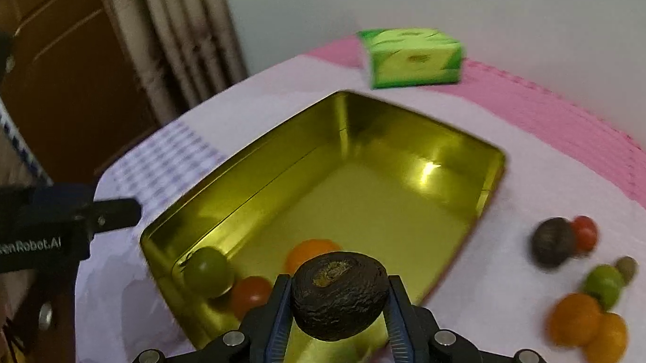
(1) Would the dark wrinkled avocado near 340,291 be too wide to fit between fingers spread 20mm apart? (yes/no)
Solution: Yes.
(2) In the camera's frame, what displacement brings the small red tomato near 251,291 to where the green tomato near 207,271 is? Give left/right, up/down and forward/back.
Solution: 34mm to the left / 8mm up / 10mm forward.
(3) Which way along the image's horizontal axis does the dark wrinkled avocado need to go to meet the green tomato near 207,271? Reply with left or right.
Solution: Left.
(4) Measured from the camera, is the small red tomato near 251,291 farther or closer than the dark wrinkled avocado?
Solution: Farther.
